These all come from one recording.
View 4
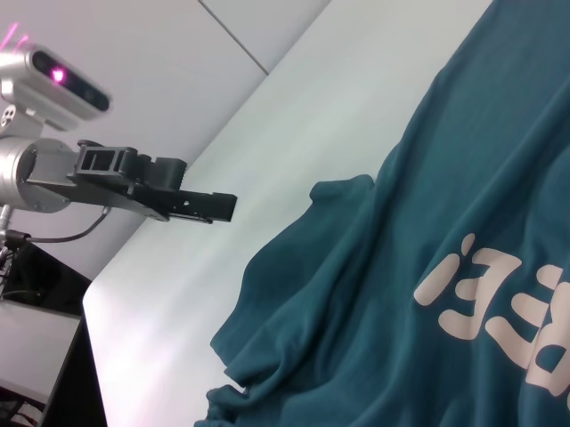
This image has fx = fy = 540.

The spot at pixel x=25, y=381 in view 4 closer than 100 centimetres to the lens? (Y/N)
N
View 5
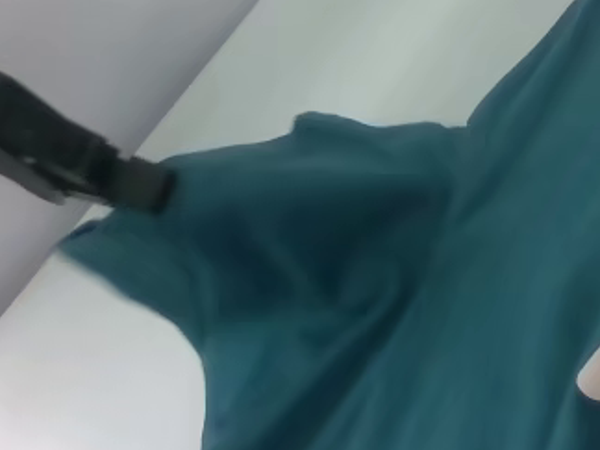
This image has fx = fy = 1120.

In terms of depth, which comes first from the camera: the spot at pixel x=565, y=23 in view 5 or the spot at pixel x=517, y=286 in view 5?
spot at pixel x=517, y=286 in view 5
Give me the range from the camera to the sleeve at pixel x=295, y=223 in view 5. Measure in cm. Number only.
43.8
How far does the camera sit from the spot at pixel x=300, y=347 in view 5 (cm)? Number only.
43.7
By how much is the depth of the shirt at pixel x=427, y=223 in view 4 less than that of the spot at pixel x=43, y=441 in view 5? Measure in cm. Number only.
27.4
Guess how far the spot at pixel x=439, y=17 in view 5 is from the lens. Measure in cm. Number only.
57.8
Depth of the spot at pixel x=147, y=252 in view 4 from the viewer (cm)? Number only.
70.6
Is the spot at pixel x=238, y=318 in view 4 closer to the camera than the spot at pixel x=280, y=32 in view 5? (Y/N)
Y
